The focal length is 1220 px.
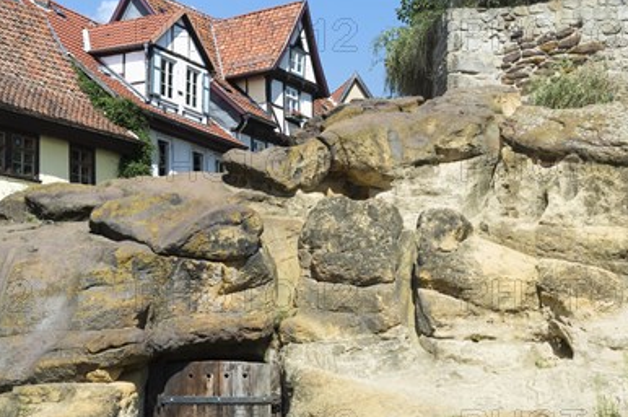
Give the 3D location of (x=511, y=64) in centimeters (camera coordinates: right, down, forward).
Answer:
(302, -220, 1879)

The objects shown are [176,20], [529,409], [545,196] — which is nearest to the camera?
[529,409]

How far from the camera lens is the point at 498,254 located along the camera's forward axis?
538 inches

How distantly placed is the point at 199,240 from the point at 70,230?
1910 millimetres

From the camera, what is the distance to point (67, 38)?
34366 mm

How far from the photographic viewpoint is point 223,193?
15.4 m

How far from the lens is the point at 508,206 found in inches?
575

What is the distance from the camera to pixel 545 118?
14962 mm

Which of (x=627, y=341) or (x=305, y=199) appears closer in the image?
(x=627, y=341)

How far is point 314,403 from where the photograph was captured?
12860mm

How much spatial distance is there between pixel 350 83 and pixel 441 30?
93.7ft

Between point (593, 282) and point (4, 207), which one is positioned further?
point (4, 207)

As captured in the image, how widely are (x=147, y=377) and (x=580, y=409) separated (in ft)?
15.9

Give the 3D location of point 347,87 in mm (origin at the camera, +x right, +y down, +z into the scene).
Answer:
(1326, -4823, 48749)

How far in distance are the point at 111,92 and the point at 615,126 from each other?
65.9 ft

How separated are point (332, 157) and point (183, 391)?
3.50 m

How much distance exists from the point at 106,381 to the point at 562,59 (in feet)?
29.4

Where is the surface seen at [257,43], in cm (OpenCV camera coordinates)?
(-178, -524, 3882)

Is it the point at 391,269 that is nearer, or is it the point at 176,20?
the point at 391,269

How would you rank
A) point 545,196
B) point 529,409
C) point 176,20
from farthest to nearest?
point 176,20 → point 545,196 → point 529,409

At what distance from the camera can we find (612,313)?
12.9 m

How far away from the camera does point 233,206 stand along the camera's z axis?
557 inches

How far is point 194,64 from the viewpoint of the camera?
1376 inches
